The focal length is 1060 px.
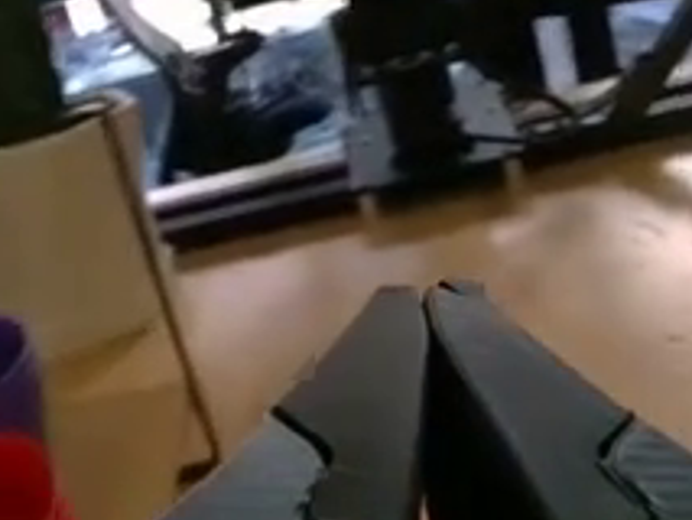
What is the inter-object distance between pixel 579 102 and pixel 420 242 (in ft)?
0.631

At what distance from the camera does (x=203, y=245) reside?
793mm

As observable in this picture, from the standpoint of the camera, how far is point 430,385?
0.082 metres

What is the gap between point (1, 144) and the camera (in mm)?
641

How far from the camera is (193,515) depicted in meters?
0.062

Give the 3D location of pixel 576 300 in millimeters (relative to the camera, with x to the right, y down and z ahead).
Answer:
(123, 20, 572)

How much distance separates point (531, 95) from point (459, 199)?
0.117m

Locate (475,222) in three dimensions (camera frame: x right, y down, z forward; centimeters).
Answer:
(8.7, -2.7, 71.1)

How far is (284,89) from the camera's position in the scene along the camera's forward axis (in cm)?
243.6

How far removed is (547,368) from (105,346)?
1.941ft

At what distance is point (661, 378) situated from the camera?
1.586ft

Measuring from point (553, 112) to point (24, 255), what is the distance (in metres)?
0.395

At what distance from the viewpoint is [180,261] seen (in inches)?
30.63

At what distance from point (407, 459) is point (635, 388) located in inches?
17.15

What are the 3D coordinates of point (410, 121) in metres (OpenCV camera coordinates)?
(0.047, -0.101, 0.758)

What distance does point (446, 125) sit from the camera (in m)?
0.759

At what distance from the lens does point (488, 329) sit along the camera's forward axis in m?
0.092
